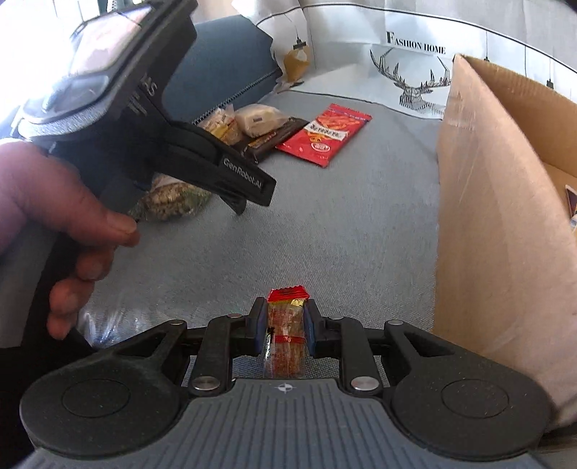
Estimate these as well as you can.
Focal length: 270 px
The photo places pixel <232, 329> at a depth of 9 centimeters.
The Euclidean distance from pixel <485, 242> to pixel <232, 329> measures 12 centimeters.
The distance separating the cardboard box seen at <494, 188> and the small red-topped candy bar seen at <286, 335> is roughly 13 centimeters.
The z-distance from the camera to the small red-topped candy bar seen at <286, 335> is 12 centimeters.
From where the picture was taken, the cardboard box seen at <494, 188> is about 10 centimeters away.
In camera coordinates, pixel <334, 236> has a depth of 22 centimeters.
